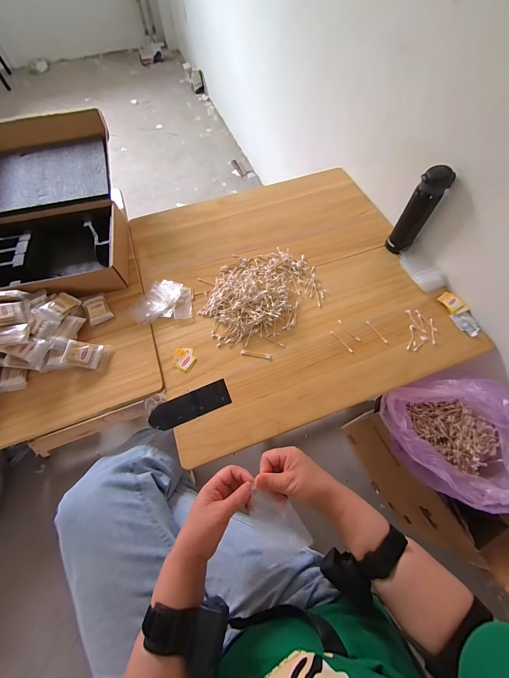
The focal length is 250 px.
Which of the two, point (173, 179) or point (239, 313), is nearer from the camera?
point (239, 313)

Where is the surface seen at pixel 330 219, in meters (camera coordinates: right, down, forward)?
(0.246, -0.388, 0.827)

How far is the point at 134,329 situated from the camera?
0.64m

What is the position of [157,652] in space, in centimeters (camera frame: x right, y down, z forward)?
(-10.7, 34.7, 26.9)

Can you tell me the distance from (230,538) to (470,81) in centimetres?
99.8

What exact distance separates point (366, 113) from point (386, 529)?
43.56 inches

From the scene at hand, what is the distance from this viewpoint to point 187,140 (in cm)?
215.6

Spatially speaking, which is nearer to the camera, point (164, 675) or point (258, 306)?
point (164, 675)

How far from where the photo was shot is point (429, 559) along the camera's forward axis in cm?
30.3

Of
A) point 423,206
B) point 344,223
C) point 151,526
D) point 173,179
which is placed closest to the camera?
point 151,526

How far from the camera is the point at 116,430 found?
1028 mm

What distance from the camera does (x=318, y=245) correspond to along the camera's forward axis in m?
0.79

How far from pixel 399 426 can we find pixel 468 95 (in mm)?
718

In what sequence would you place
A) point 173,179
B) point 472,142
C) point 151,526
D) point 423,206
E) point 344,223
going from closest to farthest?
1. point 151,526
2. point 472,142
3. point 423,206
4. point 344,223
5. point 173,179

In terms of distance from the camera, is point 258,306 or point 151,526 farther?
point 258,306

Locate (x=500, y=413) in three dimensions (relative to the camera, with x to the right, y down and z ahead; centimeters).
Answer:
(48.3, 14.7, 48.8)

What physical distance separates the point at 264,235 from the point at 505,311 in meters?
0.67

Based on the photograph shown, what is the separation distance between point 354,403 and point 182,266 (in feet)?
1.94

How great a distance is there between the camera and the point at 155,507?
0.42 metres

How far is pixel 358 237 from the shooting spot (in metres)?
0.80

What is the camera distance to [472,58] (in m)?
0.51

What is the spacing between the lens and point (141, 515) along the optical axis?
1.329 ft

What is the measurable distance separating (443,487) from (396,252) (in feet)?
2.04
